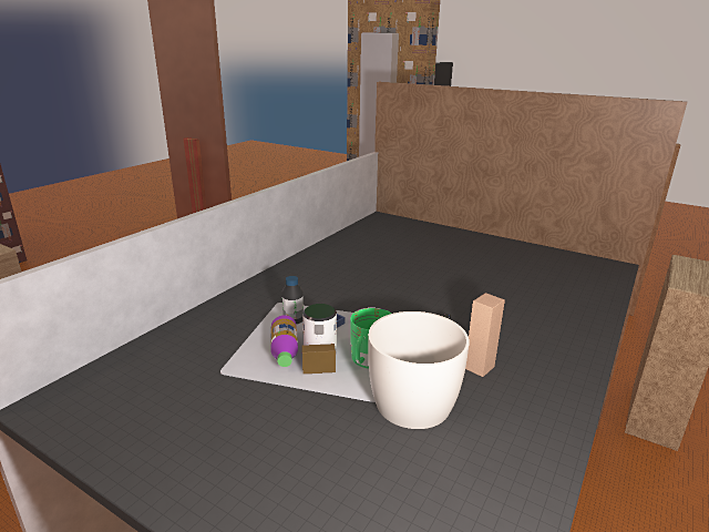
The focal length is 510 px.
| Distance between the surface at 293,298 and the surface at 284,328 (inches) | 4.6 |
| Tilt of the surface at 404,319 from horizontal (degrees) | 89 |
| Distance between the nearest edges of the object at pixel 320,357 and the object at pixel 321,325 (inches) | 0.4 |
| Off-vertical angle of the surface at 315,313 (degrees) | 88 |
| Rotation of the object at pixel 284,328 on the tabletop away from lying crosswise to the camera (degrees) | 82 |
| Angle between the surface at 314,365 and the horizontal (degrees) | 90 |
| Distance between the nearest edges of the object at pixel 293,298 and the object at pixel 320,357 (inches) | 7.0 |
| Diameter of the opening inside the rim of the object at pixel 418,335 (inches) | 6.9 |
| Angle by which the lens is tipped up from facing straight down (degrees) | 66 |
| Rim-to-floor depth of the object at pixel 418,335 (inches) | 6.0 |
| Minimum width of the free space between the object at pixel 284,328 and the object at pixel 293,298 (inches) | 2.1 |
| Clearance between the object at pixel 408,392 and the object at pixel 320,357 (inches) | 3.8 |
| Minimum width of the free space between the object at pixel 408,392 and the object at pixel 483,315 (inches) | 3.1 |
